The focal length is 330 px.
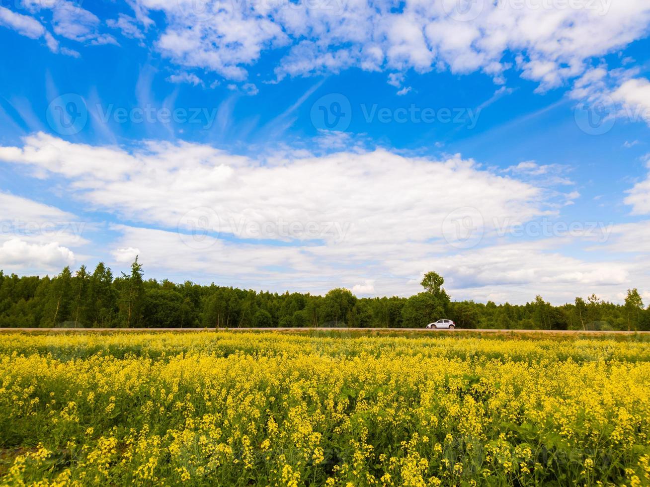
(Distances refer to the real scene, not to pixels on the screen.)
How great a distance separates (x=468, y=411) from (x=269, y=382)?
5.78 metres

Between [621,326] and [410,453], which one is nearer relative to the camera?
[410,453]

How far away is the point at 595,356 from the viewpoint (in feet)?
59.8

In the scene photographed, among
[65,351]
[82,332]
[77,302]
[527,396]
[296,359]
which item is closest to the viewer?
[527,396]

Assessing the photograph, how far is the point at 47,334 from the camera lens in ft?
115

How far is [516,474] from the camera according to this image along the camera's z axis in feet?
17.5

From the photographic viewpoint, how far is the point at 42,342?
68.1 feet

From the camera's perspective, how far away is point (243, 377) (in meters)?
10.1

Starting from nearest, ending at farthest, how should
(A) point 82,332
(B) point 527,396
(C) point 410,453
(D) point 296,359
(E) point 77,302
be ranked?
(C) point 410,453, (B) point 527,396, (D) point 296,359, (A) point 82,332, (E) point 77,302

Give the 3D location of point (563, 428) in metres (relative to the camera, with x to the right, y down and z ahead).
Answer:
(4.00, 3.10, 5.52)

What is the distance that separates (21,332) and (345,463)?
4524 cm

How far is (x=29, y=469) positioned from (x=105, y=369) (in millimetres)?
7715

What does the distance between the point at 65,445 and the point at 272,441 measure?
201 inches

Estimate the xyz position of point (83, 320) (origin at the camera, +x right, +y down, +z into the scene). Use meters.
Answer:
(-46.41, 14.86, 63.31)

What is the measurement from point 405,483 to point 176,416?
6.47m

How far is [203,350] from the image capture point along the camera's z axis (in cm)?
1969

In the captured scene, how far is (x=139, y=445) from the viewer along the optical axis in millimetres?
5512

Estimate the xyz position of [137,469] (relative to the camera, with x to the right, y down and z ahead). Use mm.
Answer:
(-2910, 3511, 5105)

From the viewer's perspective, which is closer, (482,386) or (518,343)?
(482,386)

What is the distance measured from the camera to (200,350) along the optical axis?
20.0m

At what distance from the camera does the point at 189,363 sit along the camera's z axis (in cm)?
1232

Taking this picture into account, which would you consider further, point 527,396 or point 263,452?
point 527,396

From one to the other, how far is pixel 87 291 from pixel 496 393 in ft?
243
